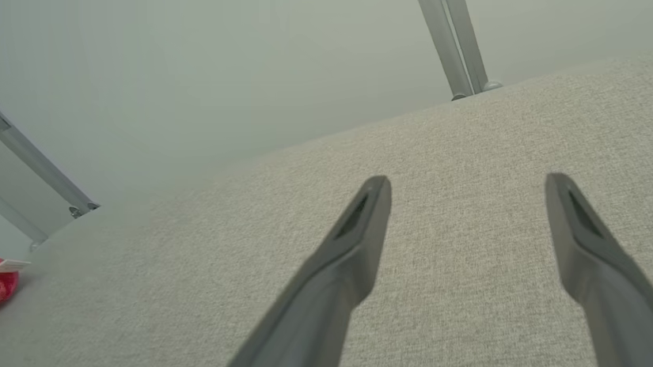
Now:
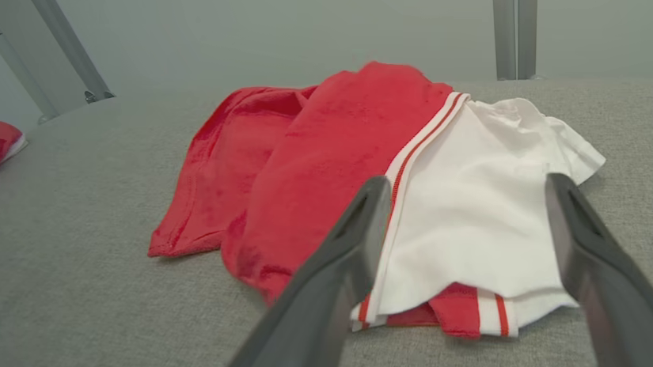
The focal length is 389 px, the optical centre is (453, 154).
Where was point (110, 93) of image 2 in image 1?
[94, 204]
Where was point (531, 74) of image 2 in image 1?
[484, 83]
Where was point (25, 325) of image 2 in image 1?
out of view
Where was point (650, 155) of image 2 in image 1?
[579, 150]
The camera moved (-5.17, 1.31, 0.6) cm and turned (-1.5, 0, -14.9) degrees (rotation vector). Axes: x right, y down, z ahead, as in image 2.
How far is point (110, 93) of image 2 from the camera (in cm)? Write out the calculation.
Match in image 1: (94, 204)
Lens distortion: too large to triangulate
Estimated depth ≈ 95.3 cm
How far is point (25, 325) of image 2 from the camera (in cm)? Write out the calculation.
Match in image 1: out of view, so can't triangulate
Estimated depth ≈ 21.8 cm
